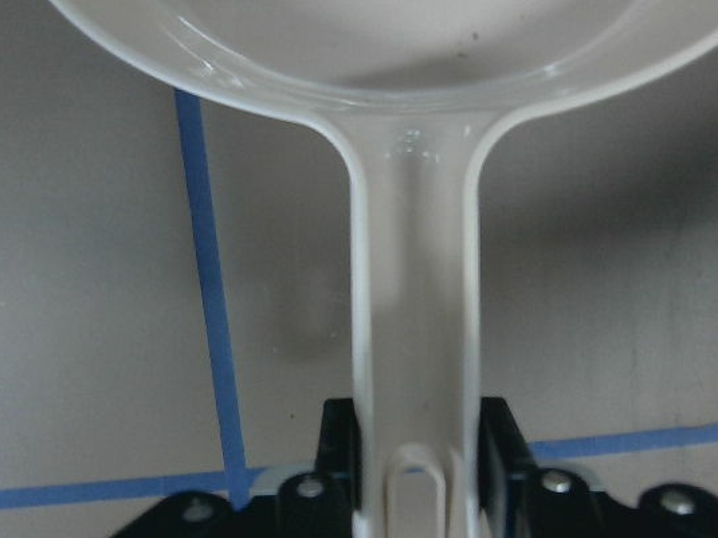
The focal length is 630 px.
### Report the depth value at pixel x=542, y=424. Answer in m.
Roughly 0.289 m

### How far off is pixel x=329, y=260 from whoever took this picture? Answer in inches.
Roughly 10.8 in

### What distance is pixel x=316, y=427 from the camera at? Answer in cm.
Roughly 28.6 cm

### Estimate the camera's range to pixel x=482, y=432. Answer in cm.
Roughly 14.3 cm

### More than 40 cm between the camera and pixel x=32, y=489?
Nope

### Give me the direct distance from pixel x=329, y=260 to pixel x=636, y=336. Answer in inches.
Roughly 5.7 in

